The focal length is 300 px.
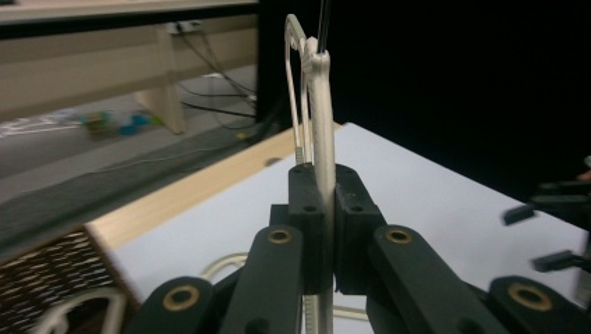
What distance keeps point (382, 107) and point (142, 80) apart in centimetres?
119.4

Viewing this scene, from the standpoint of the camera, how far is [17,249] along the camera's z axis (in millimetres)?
1127

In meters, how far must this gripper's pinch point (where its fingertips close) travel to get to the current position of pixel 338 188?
0.023

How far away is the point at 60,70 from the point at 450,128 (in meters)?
1.548

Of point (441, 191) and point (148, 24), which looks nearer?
point (441, 191)

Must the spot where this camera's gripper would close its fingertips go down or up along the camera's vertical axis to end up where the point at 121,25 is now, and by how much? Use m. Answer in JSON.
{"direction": "up", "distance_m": 0.457}

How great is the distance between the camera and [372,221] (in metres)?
0.075

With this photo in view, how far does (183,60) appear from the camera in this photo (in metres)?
1.599

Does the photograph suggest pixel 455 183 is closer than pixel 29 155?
Yes

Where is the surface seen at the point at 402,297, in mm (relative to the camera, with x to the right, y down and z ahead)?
(19, 23, 54)

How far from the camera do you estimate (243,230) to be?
47.5cm

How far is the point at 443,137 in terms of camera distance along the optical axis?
983 mm

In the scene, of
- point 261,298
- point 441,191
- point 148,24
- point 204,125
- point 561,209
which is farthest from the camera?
point 204,125

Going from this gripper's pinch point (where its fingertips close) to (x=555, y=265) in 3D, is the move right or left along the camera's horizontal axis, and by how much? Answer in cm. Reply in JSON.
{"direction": "right", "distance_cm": 27.8}

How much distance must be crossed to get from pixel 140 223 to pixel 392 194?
1.459 feet

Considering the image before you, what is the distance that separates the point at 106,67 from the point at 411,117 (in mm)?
1348

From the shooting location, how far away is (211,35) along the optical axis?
1639 millimetres

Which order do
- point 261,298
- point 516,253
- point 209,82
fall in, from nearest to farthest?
point 261,298
point 516,253
point 209,82

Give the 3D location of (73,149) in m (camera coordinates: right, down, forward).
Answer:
(-1.197, -0.095, 1.616)

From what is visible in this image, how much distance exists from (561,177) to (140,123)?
1.987 m

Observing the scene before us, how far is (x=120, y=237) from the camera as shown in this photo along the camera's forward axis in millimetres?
468

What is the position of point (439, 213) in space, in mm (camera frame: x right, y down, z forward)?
(257, 83, 538)

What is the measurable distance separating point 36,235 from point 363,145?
4.292 feet

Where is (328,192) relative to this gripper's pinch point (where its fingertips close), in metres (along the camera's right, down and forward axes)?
(0.000, 0.000, -0.022)

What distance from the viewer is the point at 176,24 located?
1465 millimetres

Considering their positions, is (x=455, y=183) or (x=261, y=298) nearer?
(x=261, y=298)

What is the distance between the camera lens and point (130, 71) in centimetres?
146.6
